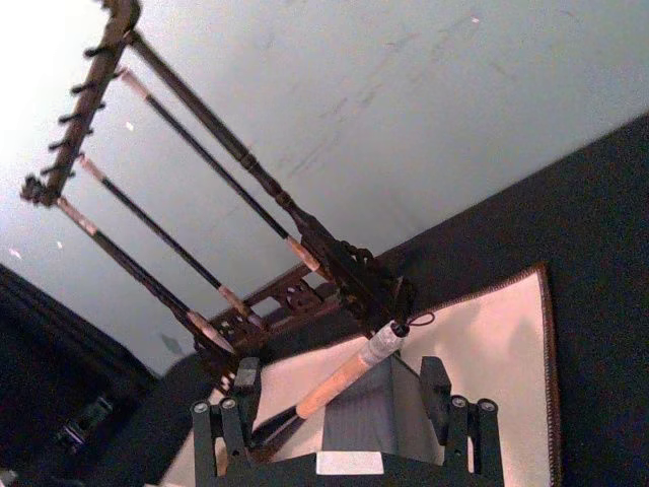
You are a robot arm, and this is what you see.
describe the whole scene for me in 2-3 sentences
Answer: A black two-fingered gripper is at the bottom of the view, with a brush with a light brown handle and a dark block near its fingers. Behind it, a dark carved wooden rack with pegs has several long brushes hanging from it. There's a pale mat with a stitched edge on a dark surface, and a plain light wall at the back.
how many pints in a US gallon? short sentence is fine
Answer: There are 8 US pints in a US gallon.
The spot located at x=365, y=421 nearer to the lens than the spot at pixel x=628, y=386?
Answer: No
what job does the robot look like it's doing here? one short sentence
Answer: It looks like it's handling a calligraphy brush, maybe to hang it on the rack or take it off.
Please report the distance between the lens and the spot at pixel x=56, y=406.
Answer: 36.9 inches
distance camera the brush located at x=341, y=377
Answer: 10.1 inches
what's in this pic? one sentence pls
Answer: A tilted wrist-camera view of a gripper near a brush and a dark block, with a carved brush stand on a pale mat behind them.
